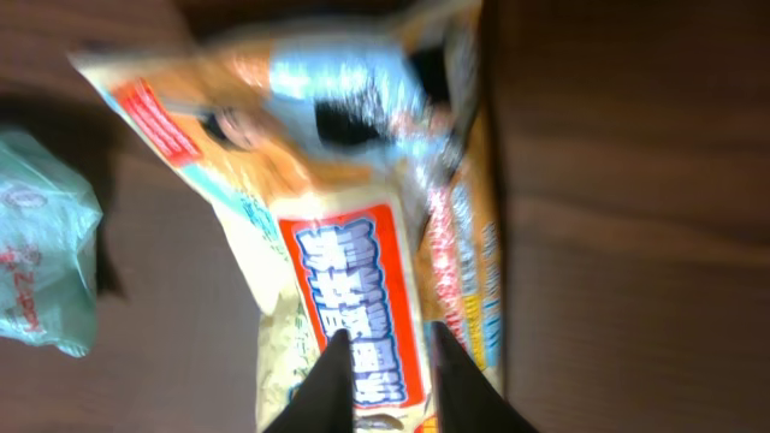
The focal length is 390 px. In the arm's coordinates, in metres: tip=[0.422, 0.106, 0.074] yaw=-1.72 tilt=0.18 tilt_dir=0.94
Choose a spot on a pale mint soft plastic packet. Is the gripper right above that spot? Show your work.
Pale mint soft plastic packet: at (49, 206)
Where the gripper would land: (403, 268)
Offset right in the image ≈ -0.158 m
Offset up in the image ≈ 0.011 m
Image right, in the arm's axes = (cos(yaw), sin(yaw)) = (cos(-1.72), sin(-1.72)) = (-0.149, -0.989)
Image up, in the arm's axes = (-sin(yaw), cos(yaw)) = (0.989, -0.149)
Move = offset right × image right + offset up × image up = -0.158 × (-0.149, -0.989) + 0.011 × (0.989, -0.149) = (0.034, 0.155) m
Goal = tip + move = (0.422, 0.106) + (0.034, 0.155) = (0.456, 0.261) m
Length of the move = √(0.034² + 0.155²) = 0.159 m
Lined up (within 0.02 m)? 0.159 ≥ 0.02, so no
